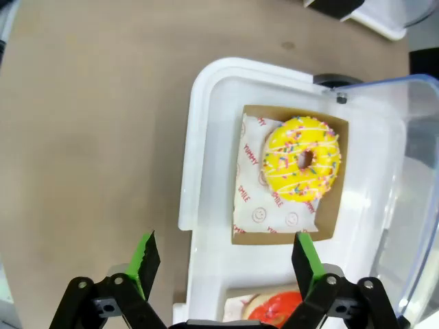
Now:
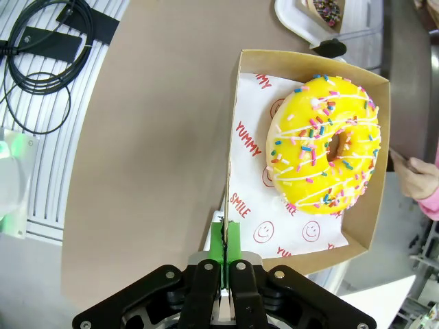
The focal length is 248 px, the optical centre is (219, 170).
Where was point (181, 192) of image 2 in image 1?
hidden
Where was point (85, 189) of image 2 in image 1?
[19, 276]
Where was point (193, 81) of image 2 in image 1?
[99, 116]
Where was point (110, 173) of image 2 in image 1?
[35, 260]
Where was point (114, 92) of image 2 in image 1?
[9, 160]
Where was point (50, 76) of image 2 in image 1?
out of view
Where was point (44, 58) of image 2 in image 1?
out of view
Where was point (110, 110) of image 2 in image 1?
[11, 184]
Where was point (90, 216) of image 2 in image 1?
[34, 302]
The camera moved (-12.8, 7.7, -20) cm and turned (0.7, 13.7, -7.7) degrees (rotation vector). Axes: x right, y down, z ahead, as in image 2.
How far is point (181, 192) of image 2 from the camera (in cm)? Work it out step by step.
Same point in image 1: hidden, so can't triangulate
Depth by eye ≈ 43.0 cm
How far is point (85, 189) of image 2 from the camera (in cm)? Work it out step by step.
Same point in image 1: (19, 276)
Lens distortion: too large to triangulate
Depth by eye ≈ 36.4 cm
